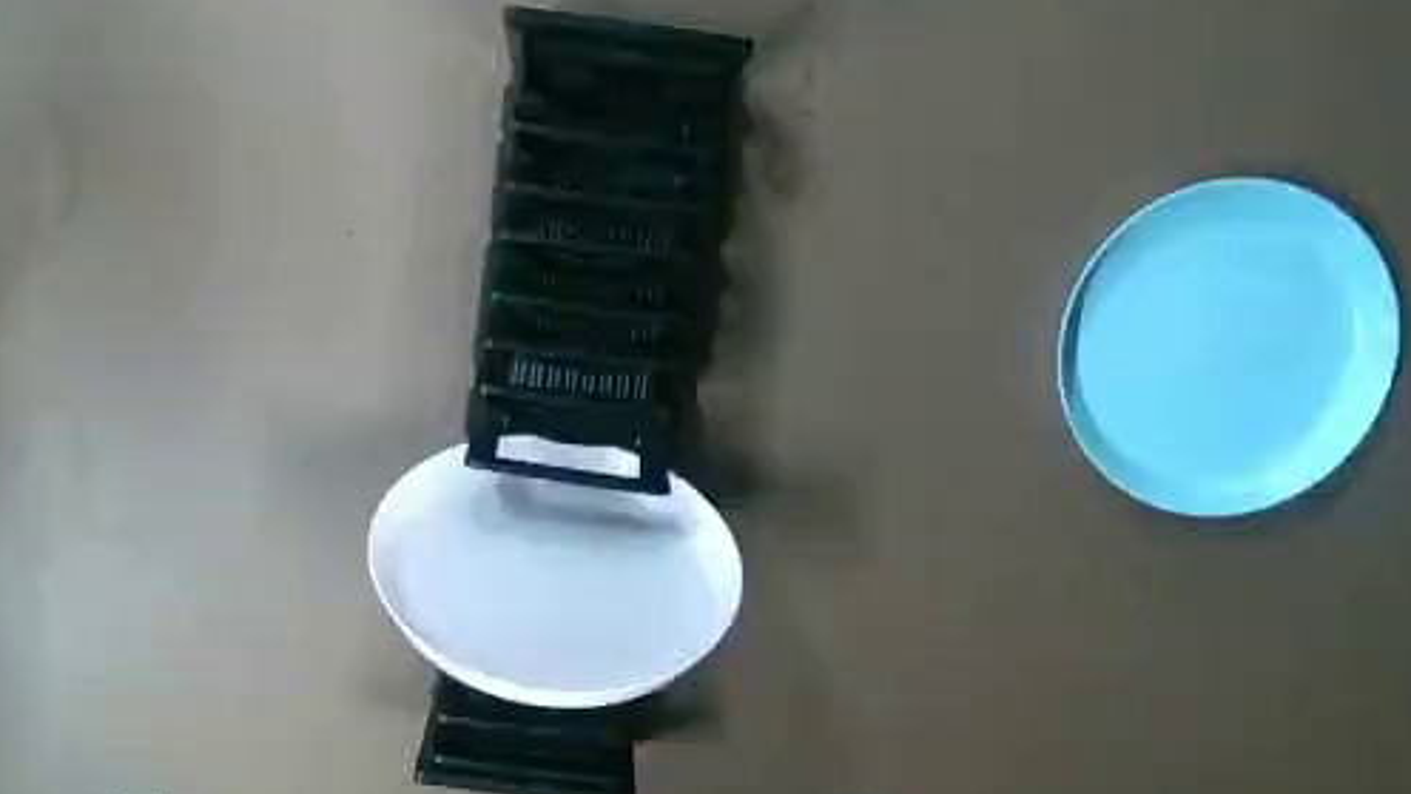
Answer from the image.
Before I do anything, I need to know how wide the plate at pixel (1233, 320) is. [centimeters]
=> Roughly 18cm
